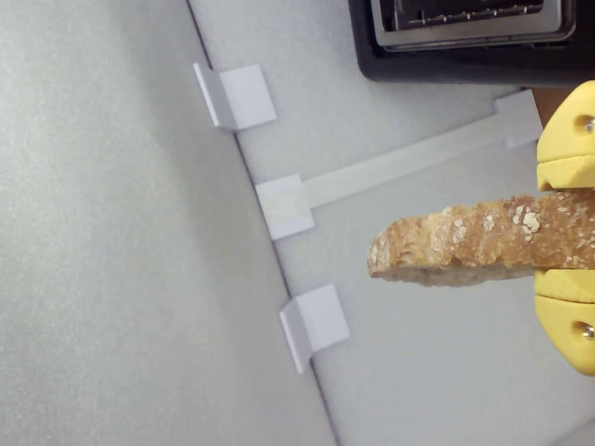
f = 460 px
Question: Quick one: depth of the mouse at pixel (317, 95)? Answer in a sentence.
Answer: I can't tell, because I don't see any mouse.

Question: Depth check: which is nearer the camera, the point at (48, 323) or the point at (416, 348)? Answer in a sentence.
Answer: Depth-wise, of the point at (48, 323) and the point at (416, 348), the nearer is the point at (48, 323).

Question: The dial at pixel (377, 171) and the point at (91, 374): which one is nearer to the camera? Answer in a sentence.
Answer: I don't see a dial.

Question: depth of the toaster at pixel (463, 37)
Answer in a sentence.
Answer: From where the picture was taken, the toaster at pixel (463, 37) is about 44.1 centimeters away.

